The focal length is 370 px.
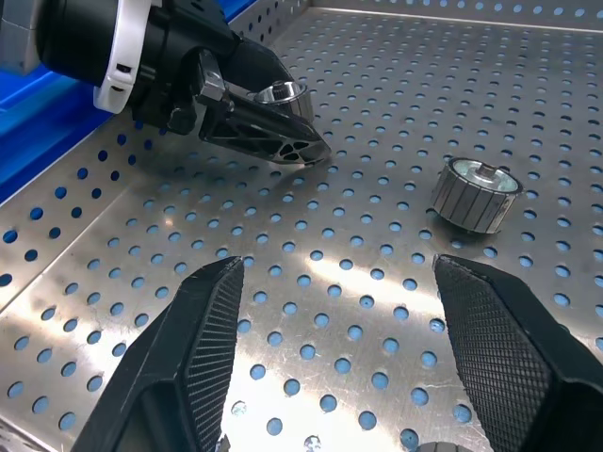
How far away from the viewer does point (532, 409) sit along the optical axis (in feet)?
0.201

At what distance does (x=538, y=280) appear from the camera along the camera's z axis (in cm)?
17.2

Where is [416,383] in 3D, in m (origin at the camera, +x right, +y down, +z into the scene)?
(0.048, 0.062, 0.145)

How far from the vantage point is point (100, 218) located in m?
0.218

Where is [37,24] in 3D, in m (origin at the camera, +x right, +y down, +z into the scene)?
(-0.104, -0.081, 0.149)

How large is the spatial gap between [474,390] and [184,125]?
0.175 m

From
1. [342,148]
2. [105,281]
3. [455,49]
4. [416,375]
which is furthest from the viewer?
[455,49]

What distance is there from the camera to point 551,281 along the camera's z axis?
0.172 metres

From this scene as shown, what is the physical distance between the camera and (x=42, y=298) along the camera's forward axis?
18.5 centimetres

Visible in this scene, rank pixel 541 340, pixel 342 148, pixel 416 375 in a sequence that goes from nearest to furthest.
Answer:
pixel 541 340, pixel 416 375, pixel 342 148

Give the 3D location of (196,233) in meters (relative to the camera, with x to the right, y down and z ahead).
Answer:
(-0.054, 0.004, 0.205)

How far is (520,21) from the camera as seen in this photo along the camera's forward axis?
33.7 centimetres

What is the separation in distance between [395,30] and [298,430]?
0.349 m

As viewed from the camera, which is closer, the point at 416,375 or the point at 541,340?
the point at 541,340

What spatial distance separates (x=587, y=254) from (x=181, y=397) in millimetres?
201

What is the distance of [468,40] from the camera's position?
1.075 ft

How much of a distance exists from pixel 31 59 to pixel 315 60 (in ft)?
0.734

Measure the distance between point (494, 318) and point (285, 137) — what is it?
0.151 metres

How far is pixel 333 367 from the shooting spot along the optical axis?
0.152 metres

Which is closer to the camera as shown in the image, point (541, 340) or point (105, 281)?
point (541, 340)

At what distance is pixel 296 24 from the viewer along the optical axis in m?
0.370

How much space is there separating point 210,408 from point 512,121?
0.265 meters

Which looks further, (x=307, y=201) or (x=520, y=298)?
(x=307, y=201)
